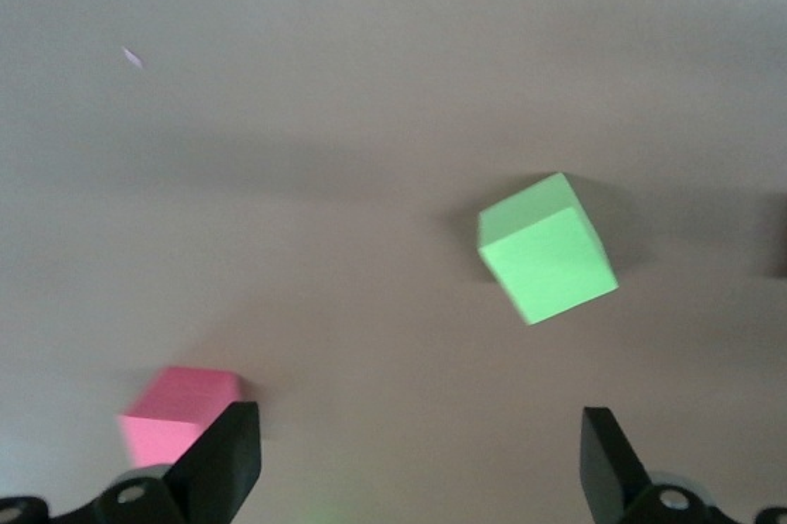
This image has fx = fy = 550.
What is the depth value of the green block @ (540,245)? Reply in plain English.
From the lens, the green block @ (540,245) is about 31.4 cm away.
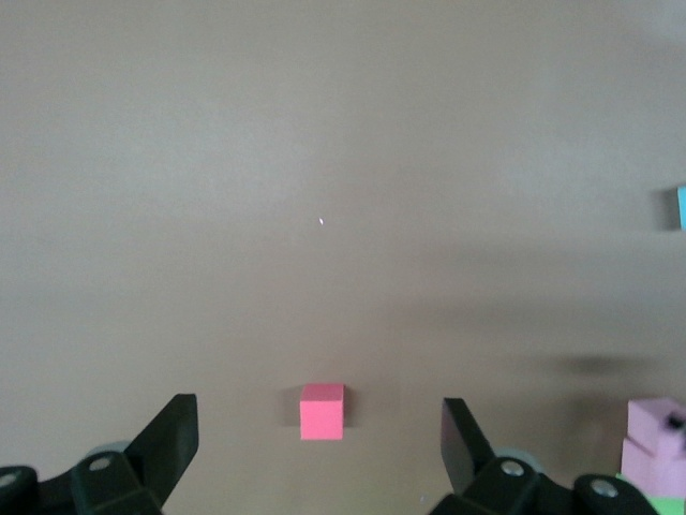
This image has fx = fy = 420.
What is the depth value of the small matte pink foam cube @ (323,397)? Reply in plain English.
From the lens, the small matte pink foam cube @ (323,397) is about 60.8 cm away.
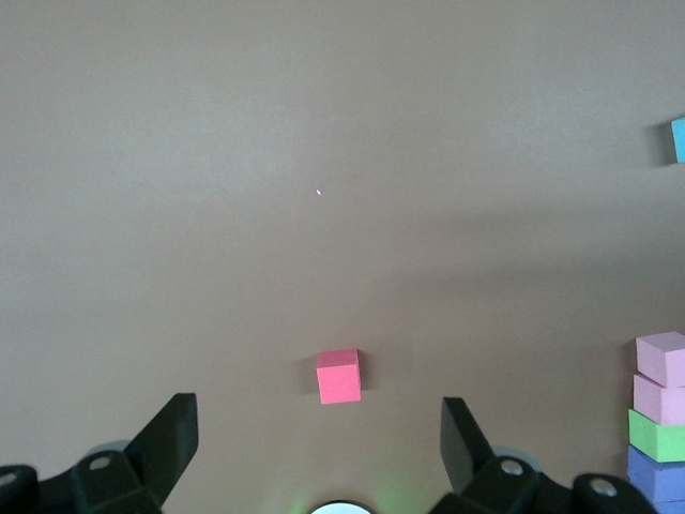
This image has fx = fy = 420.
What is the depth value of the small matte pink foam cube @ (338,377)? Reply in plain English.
From the lens, the small matte pink foam cube @ (338,377) is about 61.9 cm away.
